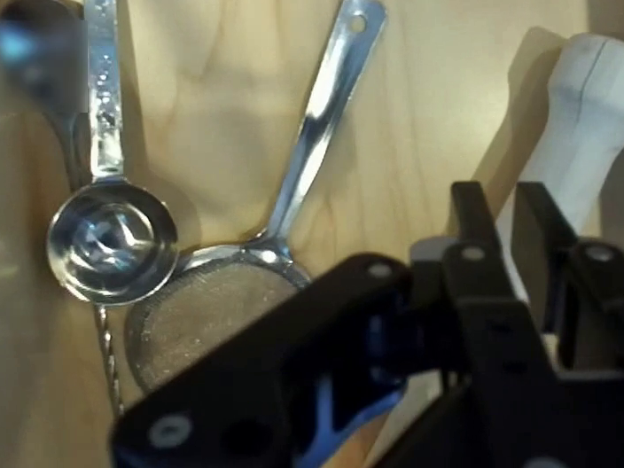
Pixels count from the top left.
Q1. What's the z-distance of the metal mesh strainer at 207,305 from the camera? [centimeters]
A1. 24.8 centimetres

